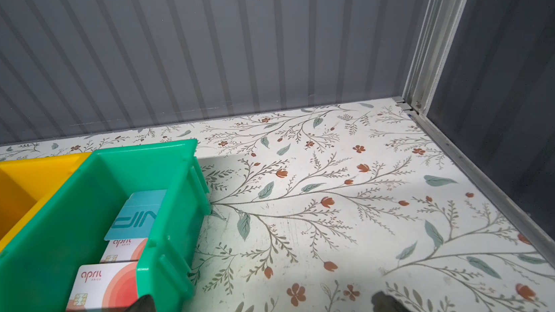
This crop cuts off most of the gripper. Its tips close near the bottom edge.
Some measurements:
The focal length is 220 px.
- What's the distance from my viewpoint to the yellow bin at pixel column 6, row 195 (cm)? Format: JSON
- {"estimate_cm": 26}
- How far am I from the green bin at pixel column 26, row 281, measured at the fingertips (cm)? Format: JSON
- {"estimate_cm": 19}
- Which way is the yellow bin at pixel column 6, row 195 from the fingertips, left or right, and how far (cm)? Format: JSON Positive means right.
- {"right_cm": -30}
